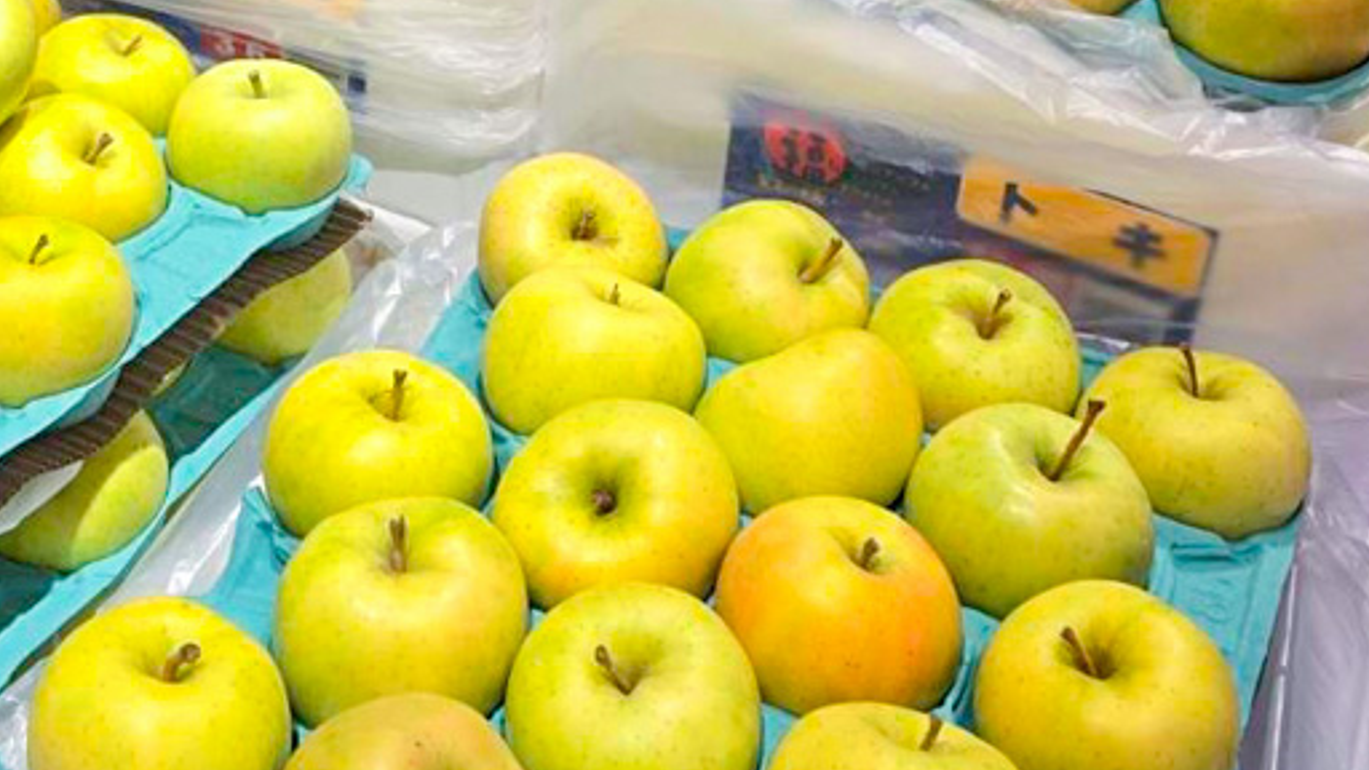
Is the stack of apples at (704, 640) nearer to the camera than pixel (495, 9), or the other way round? Format: JSON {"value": "stack of apples at (704, 640)"}
Is pixel (1137, 292) or pixel (1199, 399) the nearer one? Format: JSON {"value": "pixel (1199, 399)"}
What's the depth to pixel (557, 554), in inches? Format: JSON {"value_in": 33.9}
If you stretched a string from pixel (1137, 292) straight to the stack of apples at (704, 640), how long would it be, in inches? Format: JSON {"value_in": 15.3}
What's the as-the-crow-flies distance from pixel (1199, 399) to pixel (495, 9), in inches? Format: JSON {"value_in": 16.4}
